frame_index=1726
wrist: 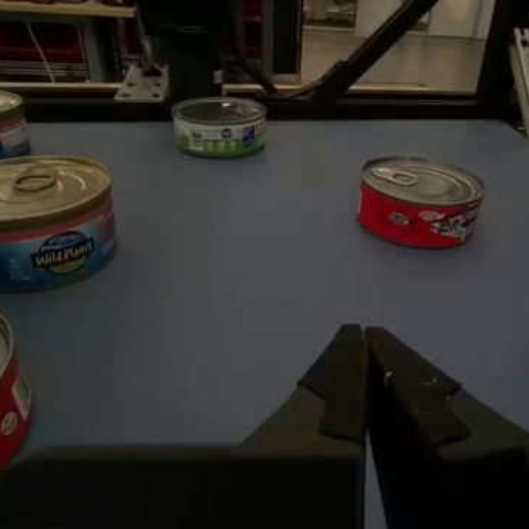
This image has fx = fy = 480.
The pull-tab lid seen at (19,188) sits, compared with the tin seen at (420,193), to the left in the photo.
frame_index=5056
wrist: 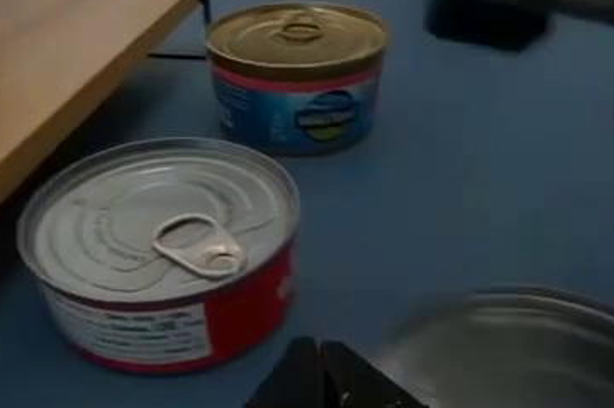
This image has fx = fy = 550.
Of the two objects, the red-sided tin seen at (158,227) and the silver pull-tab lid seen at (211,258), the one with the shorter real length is the silver pull-tab lid.
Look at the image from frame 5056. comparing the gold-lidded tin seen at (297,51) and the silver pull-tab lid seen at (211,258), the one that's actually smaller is the silver pull-tab lid.
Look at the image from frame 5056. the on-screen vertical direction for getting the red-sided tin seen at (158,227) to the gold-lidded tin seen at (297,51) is up
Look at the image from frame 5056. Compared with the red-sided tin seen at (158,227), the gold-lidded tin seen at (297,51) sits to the right in the photo.
